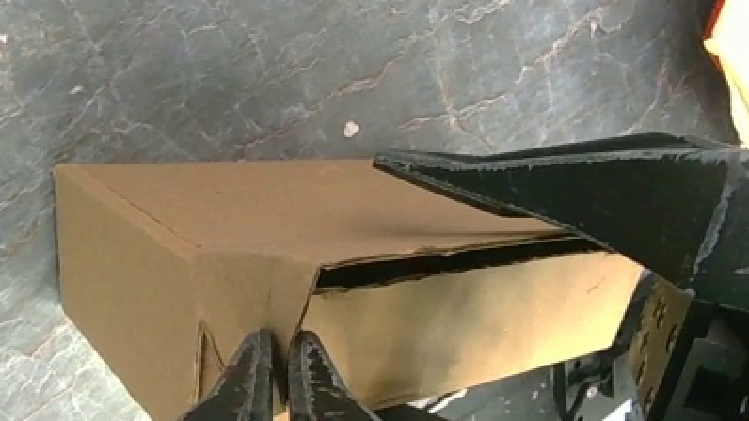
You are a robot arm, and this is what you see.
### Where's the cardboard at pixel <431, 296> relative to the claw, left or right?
Right

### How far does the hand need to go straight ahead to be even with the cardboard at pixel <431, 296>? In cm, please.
2.8 cm

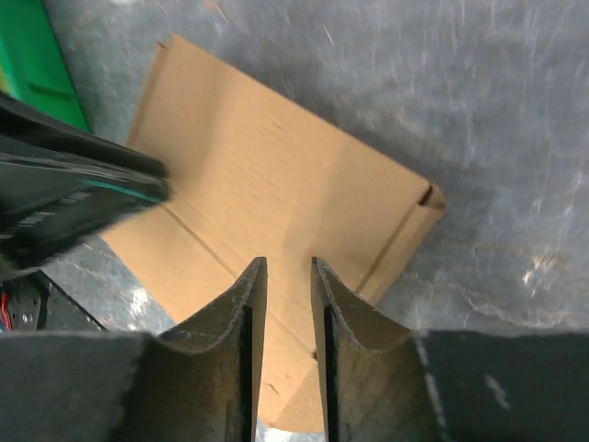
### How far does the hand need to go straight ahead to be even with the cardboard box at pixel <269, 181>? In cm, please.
4.7 cm

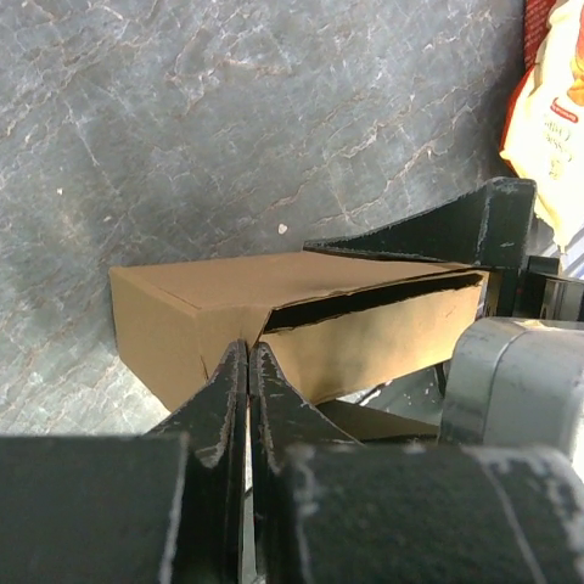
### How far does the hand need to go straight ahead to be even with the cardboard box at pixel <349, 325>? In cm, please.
2.4 cm

